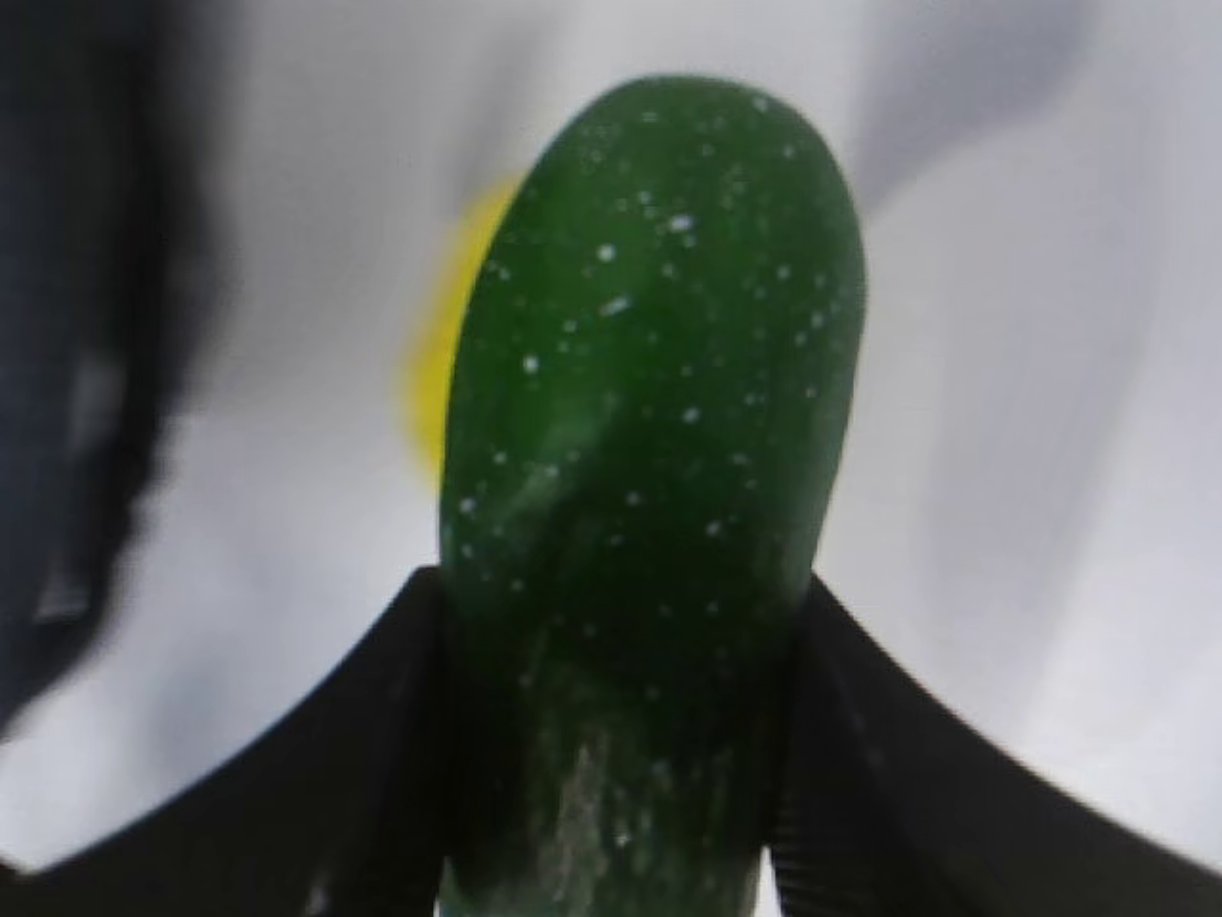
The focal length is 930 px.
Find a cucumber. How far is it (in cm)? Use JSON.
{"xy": [655, 363], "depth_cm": 8.1}
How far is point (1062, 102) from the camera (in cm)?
14.7
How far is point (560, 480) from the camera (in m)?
0.084
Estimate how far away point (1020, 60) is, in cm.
14.7
